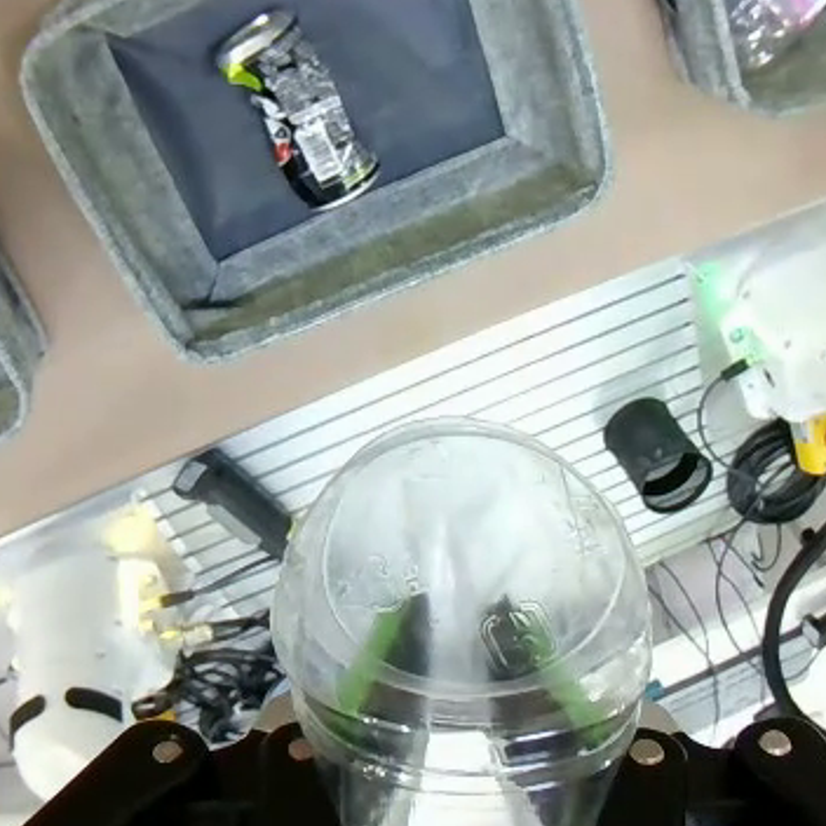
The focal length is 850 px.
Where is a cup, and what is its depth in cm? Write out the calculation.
Pixel: (461, 651)
Edge pixels: (304, 731), (648, 637)
Apparent span = sqrt((648 - 304)^2 + (731 - 637)^2) = 357 px
Actual span: about 4.7 cm
Depth = focal length * actual span / apparent span = 850 * 4.7 / 357 = 11.2 cm
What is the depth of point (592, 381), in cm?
86.0
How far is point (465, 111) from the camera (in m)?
0.512
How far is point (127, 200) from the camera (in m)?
0.480
